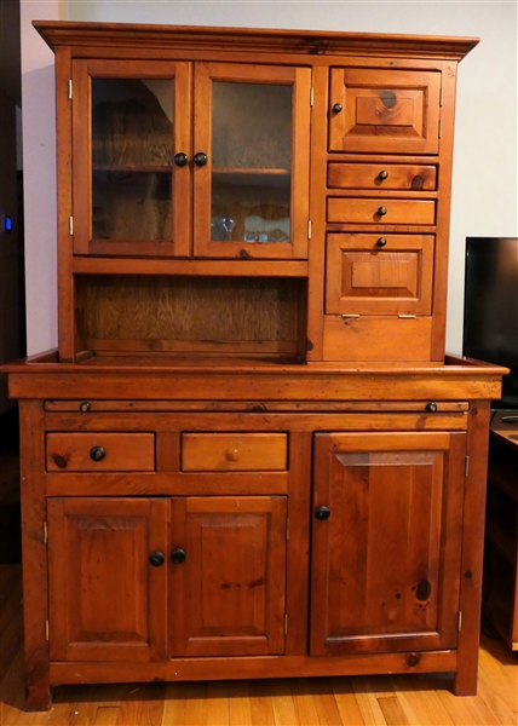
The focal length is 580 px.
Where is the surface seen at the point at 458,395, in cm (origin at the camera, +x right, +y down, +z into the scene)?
(54, 9, 158)

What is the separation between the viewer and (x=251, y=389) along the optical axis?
153 centimetres

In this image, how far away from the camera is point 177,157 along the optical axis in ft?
5.16

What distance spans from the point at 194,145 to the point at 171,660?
141 centimetres

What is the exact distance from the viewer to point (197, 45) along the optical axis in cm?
155

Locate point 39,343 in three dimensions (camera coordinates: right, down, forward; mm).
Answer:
(-759, -69, 2014)

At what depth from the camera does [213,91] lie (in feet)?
5.18

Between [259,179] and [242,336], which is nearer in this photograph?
[259,179]

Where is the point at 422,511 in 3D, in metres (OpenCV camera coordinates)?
(0.45, 0.41, 1.61)

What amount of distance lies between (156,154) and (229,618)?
1.30m

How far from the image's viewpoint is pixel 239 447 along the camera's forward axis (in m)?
1.55

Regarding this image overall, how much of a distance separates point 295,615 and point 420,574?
0.37m

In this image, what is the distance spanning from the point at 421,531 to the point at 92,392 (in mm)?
970

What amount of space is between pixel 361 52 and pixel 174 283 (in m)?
0.87

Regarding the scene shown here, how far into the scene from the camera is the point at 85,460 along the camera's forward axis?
153 cm

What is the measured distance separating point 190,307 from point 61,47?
2.68 ft

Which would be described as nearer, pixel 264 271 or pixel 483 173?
pixel 264 271

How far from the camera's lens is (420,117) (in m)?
1.61

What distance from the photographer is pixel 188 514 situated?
61.4 inches

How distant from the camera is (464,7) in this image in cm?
204

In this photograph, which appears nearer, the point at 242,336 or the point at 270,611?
the point at 270,611
